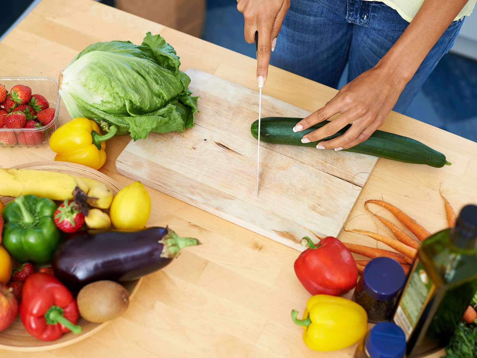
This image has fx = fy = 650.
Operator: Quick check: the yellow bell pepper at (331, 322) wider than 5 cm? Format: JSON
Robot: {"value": true}
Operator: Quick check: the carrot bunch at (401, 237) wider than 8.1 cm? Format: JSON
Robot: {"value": true}
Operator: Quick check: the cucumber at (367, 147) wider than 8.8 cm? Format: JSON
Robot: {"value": false}
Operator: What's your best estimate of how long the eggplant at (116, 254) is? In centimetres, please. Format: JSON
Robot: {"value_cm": 19.4}
